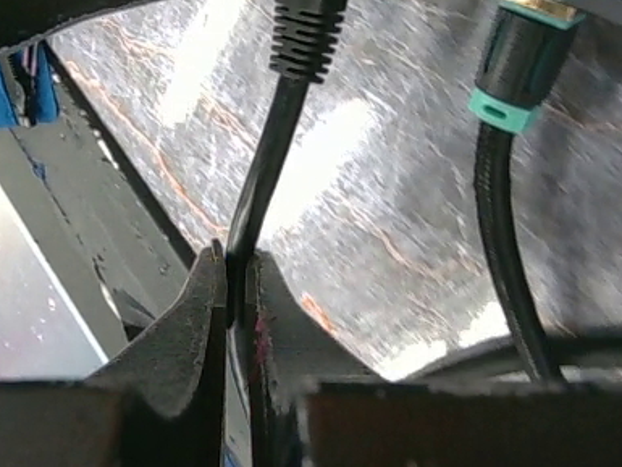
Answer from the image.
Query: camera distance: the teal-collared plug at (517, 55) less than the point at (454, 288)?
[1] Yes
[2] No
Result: [1]
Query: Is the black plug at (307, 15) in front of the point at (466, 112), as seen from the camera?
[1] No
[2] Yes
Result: [2]
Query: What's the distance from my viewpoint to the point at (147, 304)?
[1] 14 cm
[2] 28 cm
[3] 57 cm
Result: [2]
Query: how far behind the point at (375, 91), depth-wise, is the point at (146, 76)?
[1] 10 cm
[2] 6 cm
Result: [2]
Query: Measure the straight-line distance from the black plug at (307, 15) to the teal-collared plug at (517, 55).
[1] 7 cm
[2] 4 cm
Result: [2]
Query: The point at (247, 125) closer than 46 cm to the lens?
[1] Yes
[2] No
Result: [1]
